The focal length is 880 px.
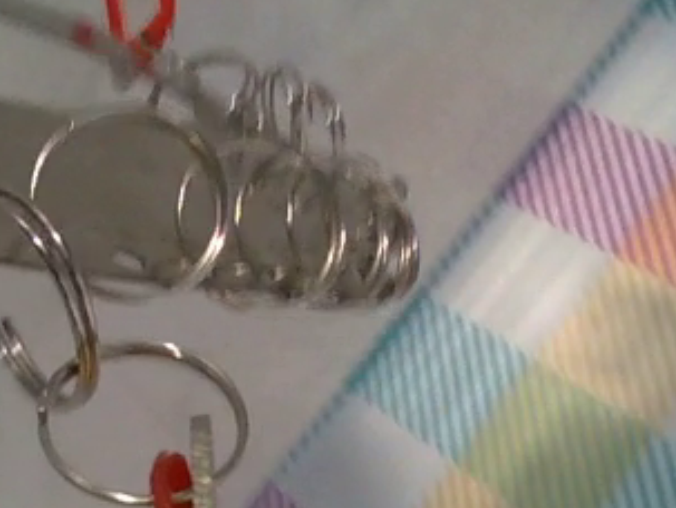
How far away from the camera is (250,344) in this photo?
0.484 m

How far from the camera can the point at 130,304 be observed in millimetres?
388

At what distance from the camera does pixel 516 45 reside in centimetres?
54.9

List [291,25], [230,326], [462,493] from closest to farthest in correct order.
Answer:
[291,25] < [230,326] < [462,493]

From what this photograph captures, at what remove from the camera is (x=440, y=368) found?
0.623m

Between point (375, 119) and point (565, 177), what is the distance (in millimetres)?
233

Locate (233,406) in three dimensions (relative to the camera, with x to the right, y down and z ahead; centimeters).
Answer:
(-5.9, 8.6, 48.9)

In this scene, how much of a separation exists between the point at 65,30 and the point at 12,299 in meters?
0.109

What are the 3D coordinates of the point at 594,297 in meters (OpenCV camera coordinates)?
(0.166, 0.030, 0.617)

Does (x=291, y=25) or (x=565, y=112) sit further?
(x=565, y=112)

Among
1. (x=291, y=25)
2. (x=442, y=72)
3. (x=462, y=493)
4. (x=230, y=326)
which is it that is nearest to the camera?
(x=291, y=25)

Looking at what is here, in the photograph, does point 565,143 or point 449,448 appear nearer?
point 449,448

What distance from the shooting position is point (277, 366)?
0.518 meters

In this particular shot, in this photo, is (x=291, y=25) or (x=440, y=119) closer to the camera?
(x=291, y=25)

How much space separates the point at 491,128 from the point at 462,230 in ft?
0.245

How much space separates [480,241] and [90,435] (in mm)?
342

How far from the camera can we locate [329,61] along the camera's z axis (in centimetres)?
41.8

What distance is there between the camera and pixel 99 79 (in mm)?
318

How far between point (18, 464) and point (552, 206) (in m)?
0.420

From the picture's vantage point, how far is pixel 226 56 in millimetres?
355

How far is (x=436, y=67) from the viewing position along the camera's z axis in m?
0.493

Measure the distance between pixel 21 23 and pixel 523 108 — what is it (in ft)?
1.273

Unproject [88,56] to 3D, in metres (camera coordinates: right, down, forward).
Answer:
(-0.089, -0.071, 0.310)
